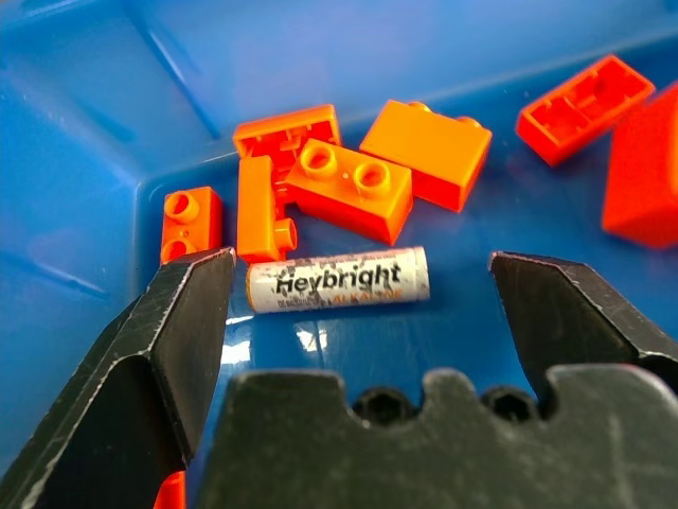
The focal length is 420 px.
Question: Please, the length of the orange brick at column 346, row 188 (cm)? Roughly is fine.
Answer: About 4 centimeters

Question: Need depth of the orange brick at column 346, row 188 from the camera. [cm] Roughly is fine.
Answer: About 12 centimeters

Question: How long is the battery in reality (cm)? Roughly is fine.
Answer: About 5 centimeters

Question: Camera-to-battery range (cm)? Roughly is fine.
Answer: About 12 centimeters

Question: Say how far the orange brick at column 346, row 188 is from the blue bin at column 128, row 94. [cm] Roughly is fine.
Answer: About 7 centimeters

